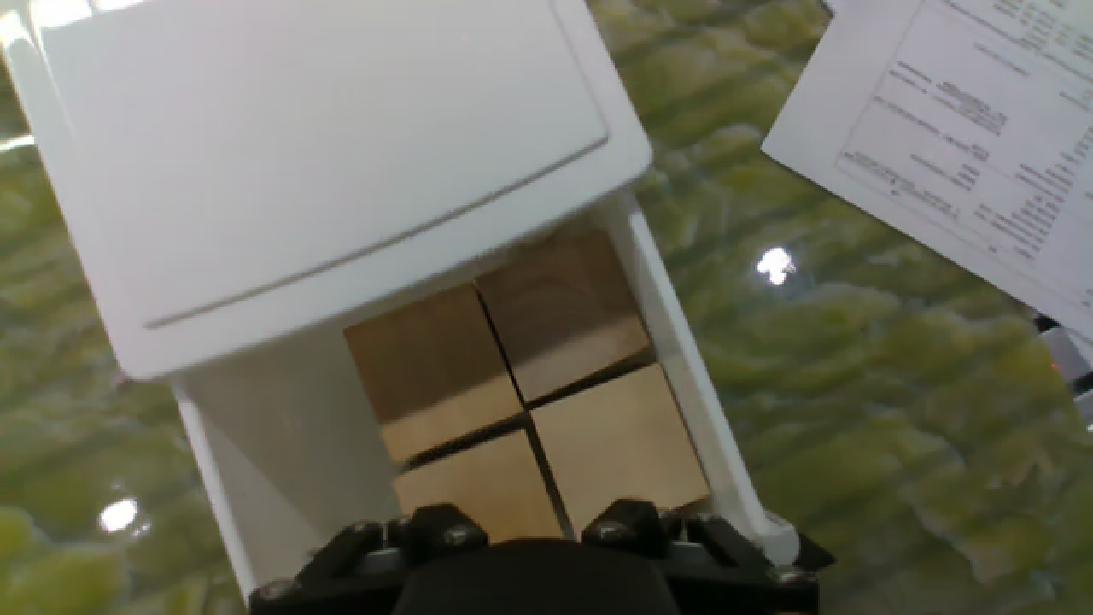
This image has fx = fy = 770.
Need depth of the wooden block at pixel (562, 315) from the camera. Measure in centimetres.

27.4 cm, roughly.

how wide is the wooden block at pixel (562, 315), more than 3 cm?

Yes

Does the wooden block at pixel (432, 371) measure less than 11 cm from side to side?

Yes

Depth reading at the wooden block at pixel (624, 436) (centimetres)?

It's about 26.8 cm away.

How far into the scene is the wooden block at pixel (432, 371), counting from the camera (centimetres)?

Its depth is about 26.9 cm.

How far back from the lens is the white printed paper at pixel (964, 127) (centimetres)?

It's 44.3 cm away.

